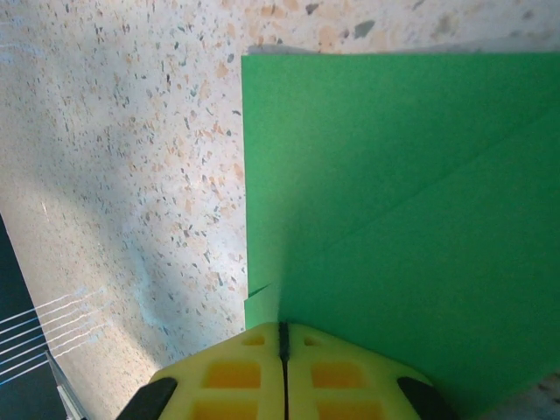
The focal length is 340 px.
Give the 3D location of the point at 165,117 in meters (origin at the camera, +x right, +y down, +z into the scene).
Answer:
(-0.036, -0.030, 0.108)

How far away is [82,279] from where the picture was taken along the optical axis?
255 mm

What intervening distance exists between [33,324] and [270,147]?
763mm

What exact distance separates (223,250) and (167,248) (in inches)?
1.54

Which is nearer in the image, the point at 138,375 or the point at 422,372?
the point at 422,372

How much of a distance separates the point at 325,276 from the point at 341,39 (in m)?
0.048

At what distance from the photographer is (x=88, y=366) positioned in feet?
1.148

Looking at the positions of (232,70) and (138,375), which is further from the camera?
(138,375)

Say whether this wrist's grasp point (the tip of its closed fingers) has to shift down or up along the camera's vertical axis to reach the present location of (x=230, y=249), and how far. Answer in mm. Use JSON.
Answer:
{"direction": "up", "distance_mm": 24}

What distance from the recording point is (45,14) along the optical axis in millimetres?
155

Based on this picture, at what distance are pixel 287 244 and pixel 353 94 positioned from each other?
1.49 inches

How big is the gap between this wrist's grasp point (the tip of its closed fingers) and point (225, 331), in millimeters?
35

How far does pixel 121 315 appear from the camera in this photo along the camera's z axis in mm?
208

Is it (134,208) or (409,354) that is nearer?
(409,354)

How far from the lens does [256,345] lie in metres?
0.076

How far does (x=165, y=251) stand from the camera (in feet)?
0.445

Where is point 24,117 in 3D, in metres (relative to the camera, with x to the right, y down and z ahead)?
(-0.181, -0.068, 0.239)

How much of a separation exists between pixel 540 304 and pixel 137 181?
131 mm

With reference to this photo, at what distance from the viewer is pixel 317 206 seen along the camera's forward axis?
0.073 metres

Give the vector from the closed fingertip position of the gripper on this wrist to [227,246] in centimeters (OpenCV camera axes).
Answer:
(-1.8, -2.5, 1.1)

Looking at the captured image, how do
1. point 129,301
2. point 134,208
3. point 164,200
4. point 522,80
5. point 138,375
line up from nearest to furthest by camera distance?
point 522,80 → point 164,200 → point 134,208 → point 129,301 → point 138,375

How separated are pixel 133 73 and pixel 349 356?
0.109 meters

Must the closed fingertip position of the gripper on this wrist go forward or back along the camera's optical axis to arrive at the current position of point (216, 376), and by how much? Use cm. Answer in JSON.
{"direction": "back", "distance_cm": 2.4}

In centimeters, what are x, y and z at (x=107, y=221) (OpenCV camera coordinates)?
(-9.0, 0.4, 17.7)

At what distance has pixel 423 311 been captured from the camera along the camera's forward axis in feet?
0.205

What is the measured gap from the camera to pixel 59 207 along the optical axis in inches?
9.62

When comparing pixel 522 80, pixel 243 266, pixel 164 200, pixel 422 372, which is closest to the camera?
pixel 522 80
